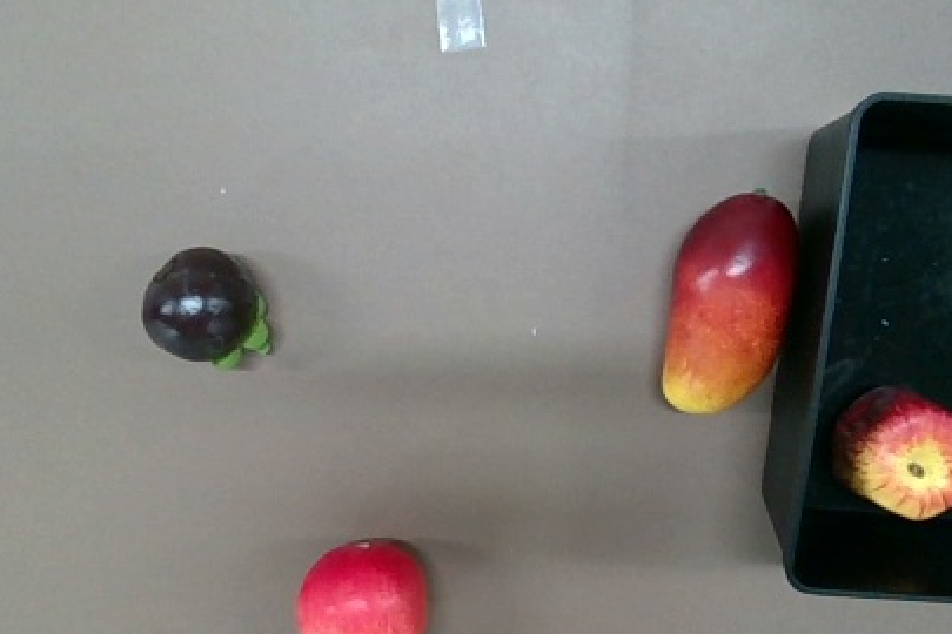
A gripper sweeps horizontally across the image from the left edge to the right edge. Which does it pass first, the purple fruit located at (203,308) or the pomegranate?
the purple fruit
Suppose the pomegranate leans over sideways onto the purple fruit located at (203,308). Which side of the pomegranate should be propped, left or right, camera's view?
left
